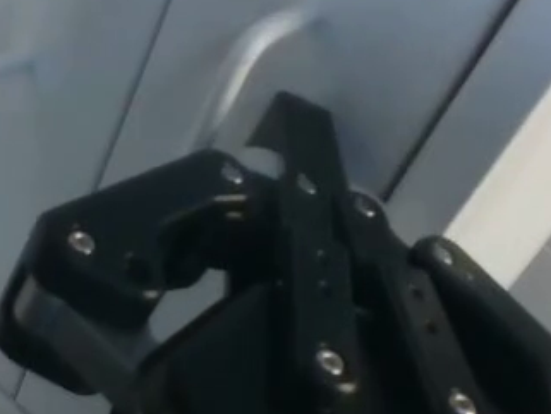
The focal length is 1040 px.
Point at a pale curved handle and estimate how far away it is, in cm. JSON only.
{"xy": [285, 23], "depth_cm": 23.8}
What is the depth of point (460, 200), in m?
0.232
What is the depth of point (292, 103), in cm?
23.1
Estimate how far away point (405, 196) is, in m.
0.241
